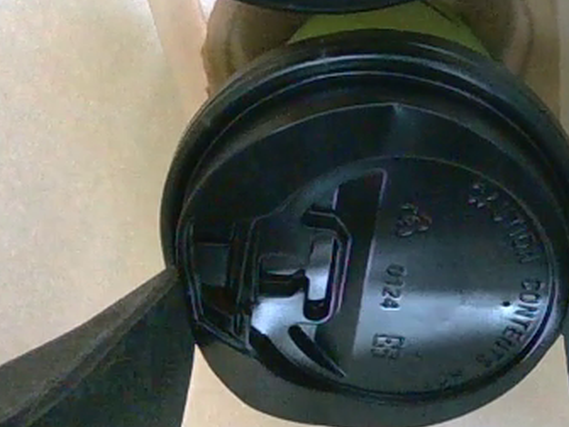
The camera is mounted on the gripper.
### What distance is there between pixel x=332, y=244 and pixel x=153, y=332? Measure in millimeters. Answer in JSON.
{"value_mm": 35}

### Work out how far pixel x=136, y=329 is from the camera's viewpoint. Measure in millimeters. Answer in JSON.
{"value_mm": 114}

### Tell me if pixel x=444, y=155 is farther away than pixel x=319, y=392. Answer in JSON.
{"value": false}

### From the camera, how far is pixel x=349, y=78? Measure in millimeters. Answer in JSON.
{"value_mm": 128}

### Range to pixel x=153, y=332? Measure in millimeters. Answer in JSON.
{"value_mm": 120}

